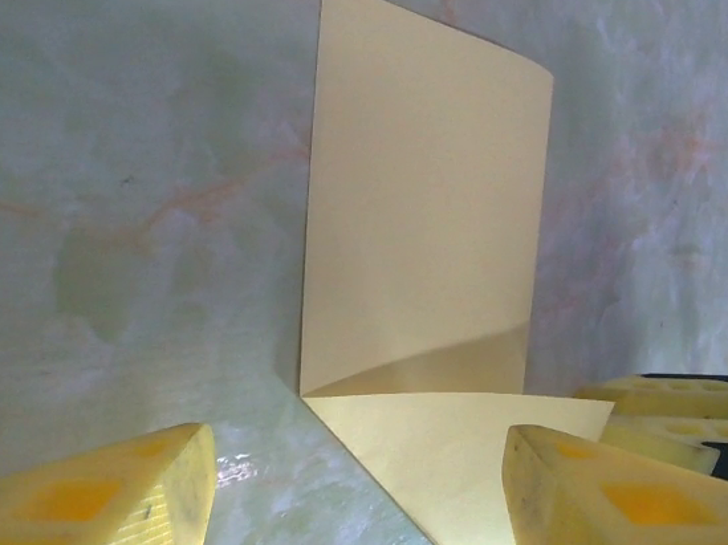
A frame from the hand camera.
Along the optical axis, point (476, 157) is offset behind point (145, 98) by 7.3 centimetres.
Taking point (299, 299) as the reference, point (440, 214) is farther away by 3.4 centimetres.
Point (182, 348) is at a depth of 10.4 centimetres.
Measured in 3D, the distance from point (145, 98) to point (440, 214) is 9.0 centimetres.
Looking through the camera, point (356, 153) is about 13.1 centimetres away.
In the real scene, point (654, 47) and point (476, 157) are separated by 16.8 centimetres, point to point.
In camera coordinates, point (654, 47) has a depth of 26.3 centimetres.
